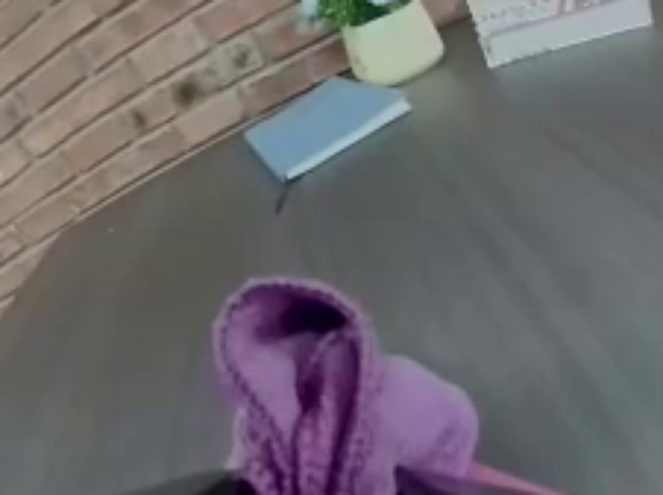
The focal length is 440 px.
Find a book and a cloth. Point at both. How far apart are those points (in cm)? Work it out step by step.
Book: pixel (341, 112), depth ≈ 46.6 cm
Cloth: pixel (321, 446), depth ≈ 8.6 cm
Offset in the image plane ≈ 19.8 cm
Depth offset = 46.6 - 8.6 = 38.0 cm
Straight-line distance = sqrt(offset in the image plane^2 + depth offset^2) = sqrt(19.8^2 + 38.0^2) = 42.8 cm
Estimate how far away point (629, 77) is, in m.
0.289
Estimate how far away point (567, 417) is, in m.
0.143
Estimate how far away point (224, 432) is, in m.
0.213
